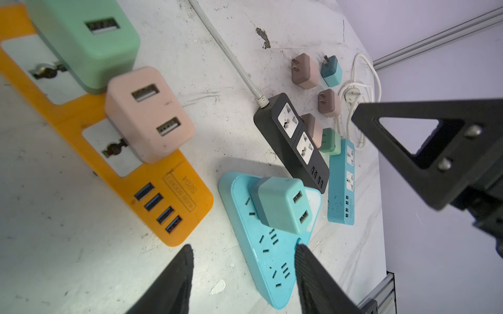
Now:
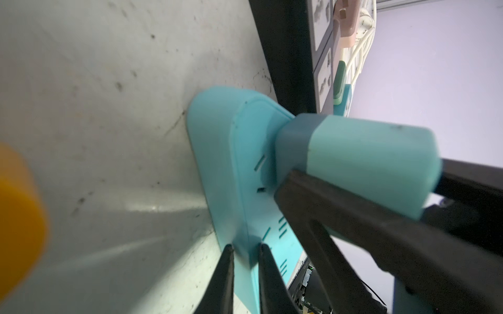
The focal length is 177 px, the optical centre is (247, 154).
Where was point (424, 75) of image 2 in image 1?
hidden
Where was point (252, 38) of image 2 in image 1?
[261, 139]
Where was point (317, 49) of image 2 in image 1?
[291, 137]
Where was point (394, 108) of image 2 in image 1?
hidden
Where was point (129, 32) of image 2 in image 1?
[219, 155]
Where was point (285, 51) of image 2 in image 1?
[276, 141]
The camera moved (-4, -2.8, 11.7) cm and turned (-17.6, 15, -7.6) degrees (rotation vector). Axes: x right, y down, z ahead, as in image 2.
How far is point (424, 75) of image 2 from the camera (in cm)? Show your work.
In image 1: hidden, so can't triangulate
Estimated depth ≈ 54.3 cm
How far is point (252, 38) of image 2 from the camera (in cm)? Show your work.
In image 1: (261, 139)
Lens distortion: small, but non-square pixels can throw off triangulation
Estimated depth ≈ 10.6 cm
